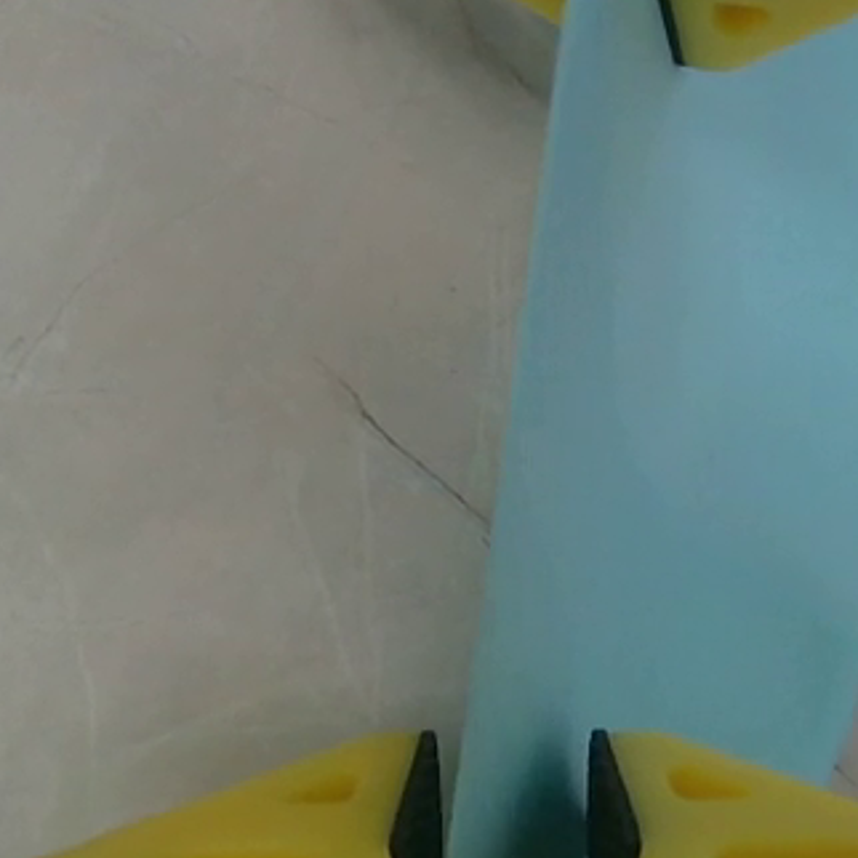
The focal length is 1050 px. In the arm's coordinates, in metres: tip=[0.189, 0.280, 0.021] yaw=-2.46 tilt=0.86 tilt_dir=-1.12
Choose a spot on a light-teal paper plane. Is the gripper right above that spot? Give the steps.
Light-teal paper plane: pixel (752, 361)
Spot straight below the gripper: (515, 785)
Error right in the image ≈ 0.033 m
Error up in the image ≈ 0.049 m
Image right, in the arm's axes = (cos(yaw), sin(yaw)) = (cos(-2.46), sin(-2.46)) = (-0.777, -0.630)
Image up, in the arm's axes = (-sin(yaw), cos(yaw)) = (0.630, -0.777)
Move = error right · image right + error up · image up = 0.033 · (-0.777, -0.630) + 0.049 · (0.630, -0.777) = (0.005, -0.059) m
Goal = tip + move = (0.189, 0.280) + (0.005, -0.059) = (0.194, 0.221) m
Length of the move = √(0.005² + (-0.059)²) = 0.059 m
Lined up (within 0.02 m)? 0.059 ≥ 0.02, so no
